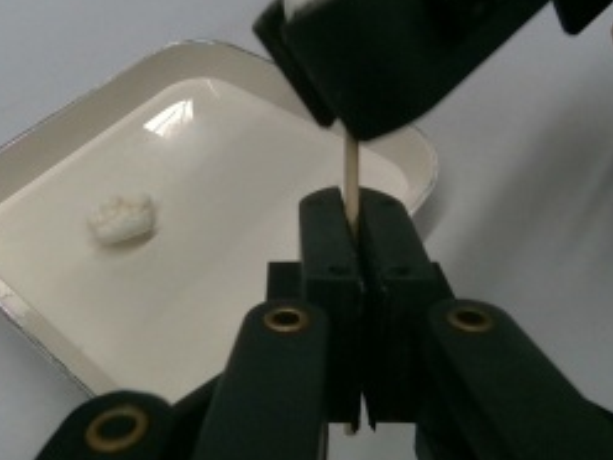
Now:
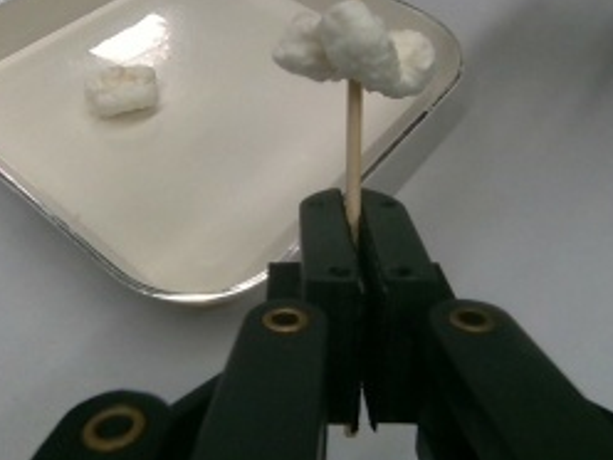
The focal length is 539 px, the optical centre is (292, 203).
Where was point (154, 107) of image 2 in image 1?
[151, 231]
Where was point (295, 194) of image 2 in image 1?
hidden
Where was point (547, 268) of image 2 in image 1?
hidden
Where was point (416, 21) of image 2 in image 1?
hidden
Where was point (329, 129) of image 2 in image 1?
hidden
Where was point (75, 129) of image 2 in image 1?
[80, 258]
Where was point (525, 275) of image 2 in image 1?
hidden
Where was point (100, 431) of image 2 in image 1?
on the gripper
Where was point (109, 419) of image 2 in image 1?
on the gripper
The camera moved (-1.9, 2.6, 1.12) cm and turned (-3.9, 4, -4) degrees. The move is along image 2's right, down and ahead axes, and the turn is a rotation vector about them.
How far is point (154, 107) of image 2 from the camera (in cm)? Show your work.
In image 1: (151, 231)
Lens distortion: small
Without the rotation = (151, 231) rotated by (3.9, -4, 4) degrees = (110, 183)
Disparity in y = 183 − 107 = 76 px
Pixels from centre = 183 − 203 = -20 px
Depth = (focal length × move down − pixels from centre × move ahead) / disparity = (539 × 2.6 − (-20) × 1.12) / 76 = (1401.4 − (-22.4)) / 76 = 1423.8 / 76 = 18.7 cm
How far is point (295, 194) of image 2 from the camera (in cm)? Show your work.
In image 1: hidden, so can't triangulate
Estimated depth ≈ 17.3 cm
